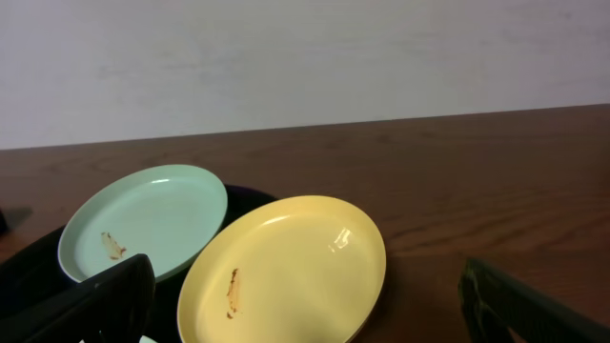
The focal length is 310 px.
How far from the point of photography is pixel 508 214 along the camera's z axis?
340mm

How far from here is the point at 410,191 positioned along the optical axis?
399 mm

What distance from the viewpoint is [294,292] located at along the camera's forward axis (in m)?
0.272

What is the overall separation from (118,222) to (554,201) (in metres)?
0.519

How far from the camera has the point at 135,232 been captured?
0.368 metres

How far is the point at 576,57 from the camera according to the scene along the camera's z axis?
526 millimetres

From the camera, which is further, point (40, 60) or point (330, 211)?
point (40, 60)

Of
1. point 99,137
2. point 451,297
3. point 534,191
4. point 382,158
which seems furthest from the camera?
point 99,137

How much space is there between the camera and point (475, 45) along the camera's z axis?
52.5 centimetres

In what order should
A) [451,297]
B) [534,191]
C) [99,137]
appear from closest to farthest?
[451,297] → [534,191] → [99,137]

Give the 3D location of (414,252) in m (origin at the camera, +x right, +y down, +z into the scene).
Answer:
(0.113, 0.082, 0.310)

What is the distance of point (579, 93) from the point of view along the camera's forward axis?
0.556m

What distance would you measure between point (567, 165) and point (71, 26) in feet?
2.685

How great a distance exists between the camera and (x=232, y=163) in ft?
1.702

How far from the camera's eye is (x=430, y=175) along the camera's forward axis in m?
0.421

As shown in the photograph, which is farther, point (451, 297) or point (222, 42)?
point (222, 42)

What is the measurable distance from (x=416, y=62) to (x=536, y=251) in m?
0.368

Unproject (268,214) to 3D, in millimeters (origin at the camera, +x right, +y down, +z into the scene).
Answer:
(-37, 49, 339)

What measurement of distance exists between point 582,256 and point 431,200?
0.475ft

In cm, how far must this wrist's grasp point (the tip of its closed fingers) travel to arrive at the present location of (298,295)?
19.0

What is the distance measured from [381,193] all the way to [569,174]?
0.781 feet

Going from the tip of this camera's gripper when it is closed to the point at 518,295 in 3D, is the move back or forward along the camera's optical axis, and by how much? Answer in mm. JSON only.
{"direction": "back", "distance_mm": 24}

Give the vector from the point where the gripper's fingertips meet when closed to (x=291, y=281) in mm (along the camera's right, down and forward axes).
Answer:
(-10, 67, 188)

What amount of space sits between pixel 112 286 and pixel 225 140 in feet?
1.775

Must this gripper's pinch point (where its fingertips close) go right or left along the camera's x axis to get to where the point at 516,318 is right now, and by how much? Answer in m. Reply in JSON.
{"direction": "right", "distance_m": 0.050}

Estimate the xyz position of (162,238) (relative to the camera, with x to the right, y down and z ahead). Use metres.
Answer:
(-0.160, 0.079, 0.354)

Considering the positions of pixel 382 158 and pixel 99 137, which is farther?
pixel 99 137
